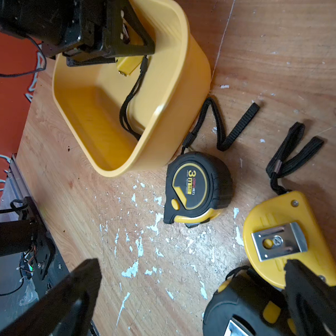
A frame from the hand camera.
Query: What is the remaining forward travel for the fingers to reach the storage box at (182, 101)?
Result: approximately 115 mm
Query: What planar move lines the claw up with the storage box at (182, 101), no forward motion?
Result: 13 mm left, 59 mm up
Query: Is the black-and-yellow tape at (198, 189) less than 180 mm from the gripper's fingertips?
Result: yes
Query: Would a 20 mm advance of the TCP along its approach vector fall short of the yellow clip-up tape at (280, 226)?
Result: yes
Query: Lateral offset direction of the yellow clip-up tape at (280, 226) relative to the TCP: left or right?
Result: right
